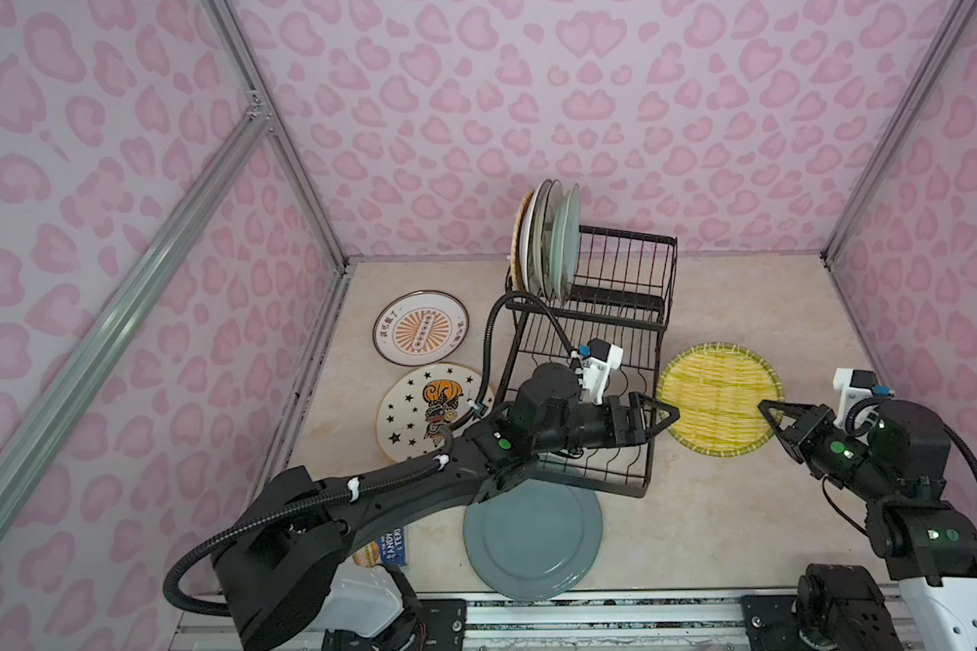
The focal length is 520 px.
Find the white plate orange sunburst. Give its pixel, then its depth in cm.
(414, 327), 109.2 cm
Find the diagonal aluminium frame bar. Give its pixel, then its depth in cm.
(252, 125), 89.6 cm
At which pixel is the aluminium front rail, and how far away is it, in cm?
(536, 626), 76.4 cm
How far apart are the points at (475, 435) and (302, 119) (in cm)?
74.6
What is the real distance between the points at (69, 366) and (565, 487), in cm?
67.6
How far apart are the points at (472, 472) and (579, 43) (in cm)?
73.2
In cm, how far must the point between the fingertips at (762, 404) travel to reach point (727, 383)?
5.9
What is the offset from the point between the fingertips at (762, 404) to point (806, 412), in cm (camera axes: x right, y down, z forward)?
3.2, -0.3, -6.5
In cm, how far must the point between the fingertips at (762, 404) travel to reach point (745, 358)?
7.4
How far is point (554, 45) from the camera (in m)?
0.900
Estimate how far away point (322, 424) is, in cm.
96.0
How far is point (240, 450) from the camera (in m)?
0.909
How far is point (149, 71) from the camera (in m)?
0.711
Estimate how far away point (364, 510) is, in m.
0.461
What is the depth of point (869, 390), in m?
0.652
